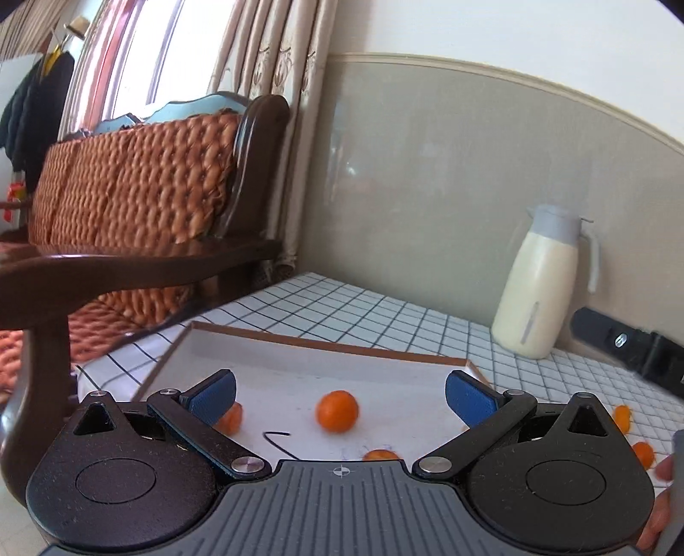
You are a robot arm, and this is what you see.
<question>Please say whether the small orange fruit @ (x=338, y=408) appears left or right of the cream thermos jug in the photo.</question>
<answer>left</answer>
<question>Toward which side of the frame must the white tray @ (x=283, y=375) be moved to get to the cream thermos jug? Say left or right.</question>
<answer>right</answer>
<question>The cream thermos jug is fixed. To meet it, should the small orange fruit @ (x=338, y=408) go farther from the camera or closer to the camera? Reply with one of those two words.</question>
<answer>farther</answer>
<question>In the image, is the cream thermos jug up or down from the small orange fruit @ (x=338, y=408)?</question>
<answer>up</answer>
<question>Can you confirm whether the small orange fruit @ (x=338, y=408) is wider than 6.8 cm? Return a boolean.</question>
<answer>false</answer>
